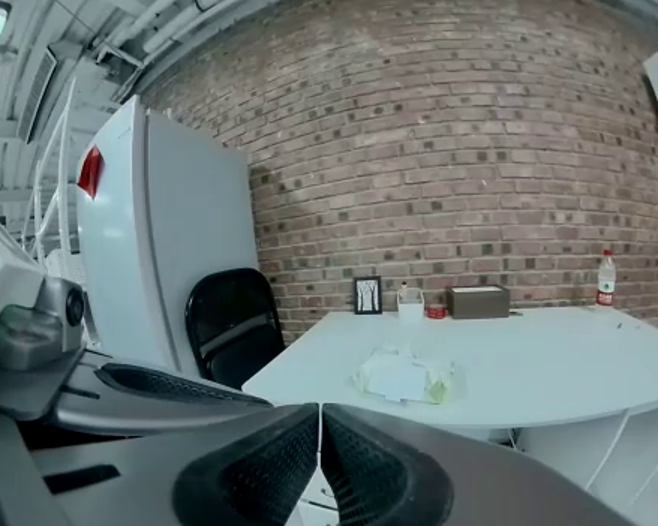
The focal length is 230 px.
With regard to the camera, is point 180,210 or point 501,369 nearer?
point 501,369

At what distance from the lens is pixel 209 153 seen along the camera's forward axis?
0.735 metres

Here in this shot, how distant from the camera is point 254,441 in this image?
60mm

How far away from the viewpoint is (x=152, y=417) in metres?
0.057

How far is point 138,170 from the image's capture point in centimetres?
47.0

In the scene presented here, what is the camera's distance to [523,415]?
0.783 feet

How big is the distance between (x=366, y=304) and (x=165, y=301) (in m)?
0.687

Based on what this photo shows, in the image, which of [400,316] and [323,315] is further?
[323,315]

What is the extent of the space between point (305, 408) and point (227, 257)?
786 mm

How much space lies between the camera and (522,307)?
0.706 meters

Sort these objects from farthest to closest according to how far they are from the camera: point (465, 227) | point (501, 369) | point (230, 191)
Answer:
point (230, 191), point (465, 227), point (501, 369)

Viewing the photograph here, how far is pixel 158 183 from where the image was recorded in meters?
0.536

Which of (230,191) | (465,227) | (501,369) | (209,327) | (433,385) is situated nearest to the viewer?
(433,385)

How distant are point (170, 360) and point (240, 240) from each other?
0.515 m

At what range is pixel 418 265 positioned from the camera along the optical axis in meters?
0.833

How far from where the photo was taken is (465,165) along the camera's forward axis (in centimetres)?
75.3

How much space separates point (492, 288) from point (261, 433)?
2.842ft

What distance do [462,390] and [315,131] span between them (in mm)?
1031

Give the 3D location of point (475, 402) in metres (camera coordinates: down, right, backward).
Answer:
(0.228, 0.252, -0.299)

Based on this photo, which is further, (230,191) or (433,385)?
(230,191)

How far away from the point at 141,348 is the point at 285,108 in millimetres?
1101

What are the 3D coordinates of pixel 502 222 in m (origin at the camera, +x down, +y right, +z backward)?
(-0.166, 0.634, -0.721)

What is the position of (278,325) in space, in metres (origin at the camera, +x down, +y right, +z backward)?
(0.268, -0.221, -0.934)
